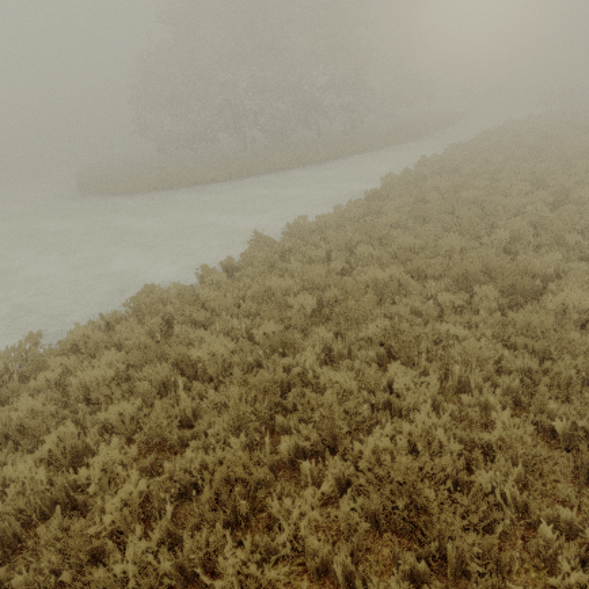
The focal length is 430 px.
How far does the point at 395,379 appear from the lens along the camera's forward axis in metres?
5.68

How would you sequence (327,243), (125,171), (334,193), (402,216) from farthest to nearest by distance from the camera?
(125,171) > (334,193) > (402,216) > (327,243)

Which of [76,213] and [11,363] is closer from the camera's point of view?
[11,363]

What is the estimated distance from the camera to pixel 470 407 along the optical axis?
215 inches

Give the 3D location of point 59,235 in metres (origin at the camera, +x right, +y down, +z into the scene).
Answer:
(-10.79, -2.75, 19.33)

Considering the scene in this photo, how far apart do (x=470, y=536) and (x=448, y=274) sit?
17.4ft

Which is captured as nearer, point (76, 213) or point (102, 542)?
point (102, 542)

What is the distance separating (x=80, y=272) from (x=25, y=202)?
22159mm

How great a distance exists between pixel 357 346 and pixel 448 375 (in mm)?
1342

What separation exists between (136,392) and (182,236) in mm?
11079

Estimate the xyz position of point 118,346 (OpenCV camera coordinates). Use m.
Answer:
(-3.23, 0.93, 7.93)

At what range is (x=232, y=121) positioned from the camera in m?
34.7

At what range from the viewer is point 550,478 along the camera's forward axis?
4.36m

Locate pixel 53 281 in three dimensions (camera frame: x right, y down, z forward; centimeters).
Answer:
(-765, -45, 1350)

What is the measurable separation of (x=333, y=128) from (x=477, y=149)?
34.5 meters

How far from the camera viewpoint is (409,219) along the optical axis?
12503 mm

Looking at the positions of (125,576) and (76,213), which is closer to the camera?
(125,576)

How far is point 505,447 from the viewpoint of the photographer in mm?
4638

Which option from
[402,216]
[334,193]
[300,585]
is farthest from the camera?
[334,193]

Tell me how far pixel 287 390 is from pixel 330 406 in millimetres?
1161

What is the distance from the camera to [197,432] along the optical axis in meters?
5.35
